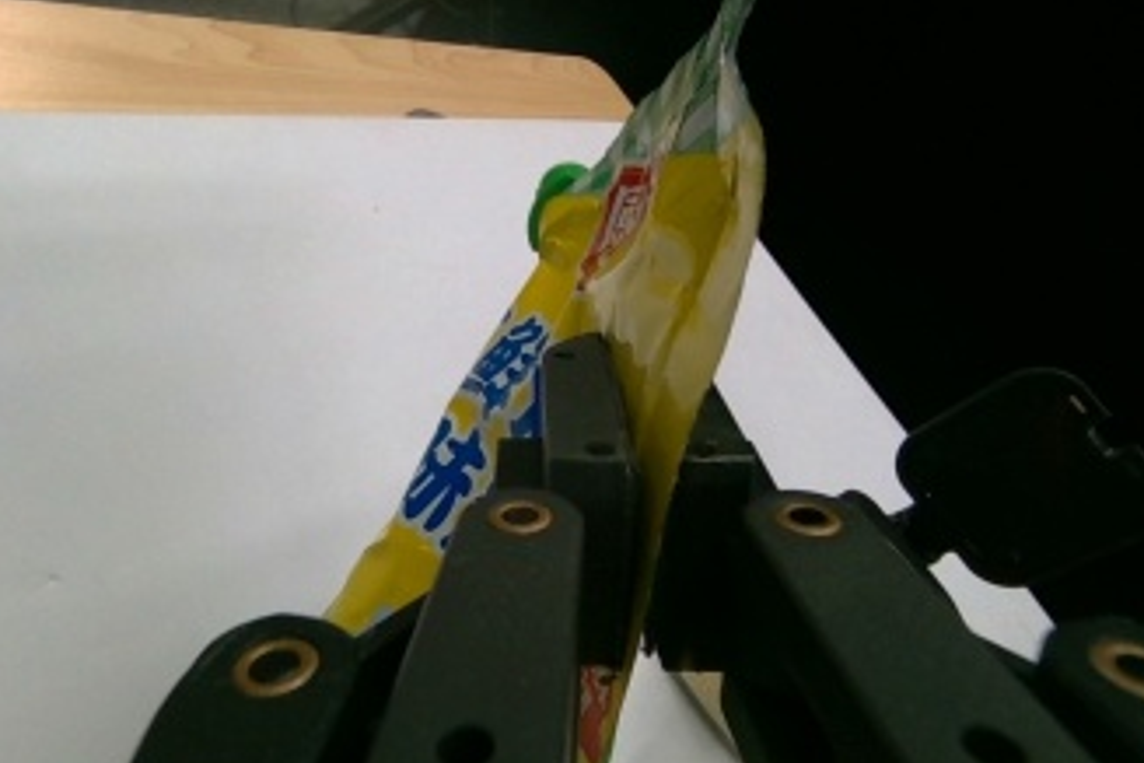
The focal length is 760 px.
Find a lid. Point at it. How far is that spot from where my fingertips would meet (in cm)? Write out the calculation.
Where the fingertips would meet: at (606, 402), depth ≈ 11.2 cm
Lid: at (1030, 477), depth ≈ 28.5 cm
Forward = object depth − fingertip depth = 28.5 − 11.2 = 17.3 cm
Right of the fingertips ≈ 17.5 cm
Down from the fingertips ≈ 3.2 cm
Straight-line distance = √(forward² + right² + down²) = √(17.3² + 17.5² + 3.2²) = 24.8 cm
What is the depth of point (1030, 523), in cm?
28.8
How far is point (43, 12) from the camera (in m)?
0.323
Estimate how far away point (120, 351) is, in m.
0.241
